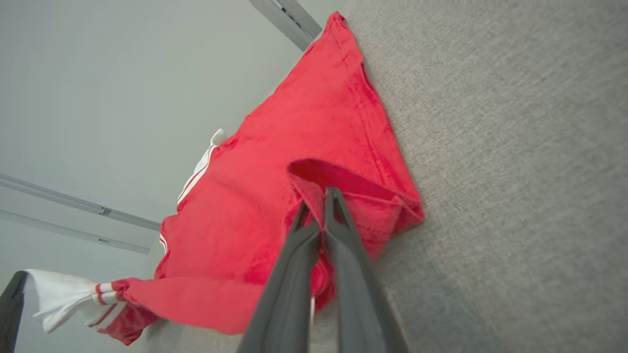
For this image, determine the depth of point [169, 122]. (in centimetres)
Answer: ~74.0 centimetres
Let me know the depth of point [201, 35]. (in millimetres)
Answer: ~585 millimetres
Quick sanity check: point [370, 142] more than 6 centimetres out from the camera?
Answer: yes
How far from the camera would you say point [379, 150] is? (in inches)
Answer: ~5.6 inches
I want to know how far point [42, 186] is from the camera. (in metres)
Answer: ~0.840 metres
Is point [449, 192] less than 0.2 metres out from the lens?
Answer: yes
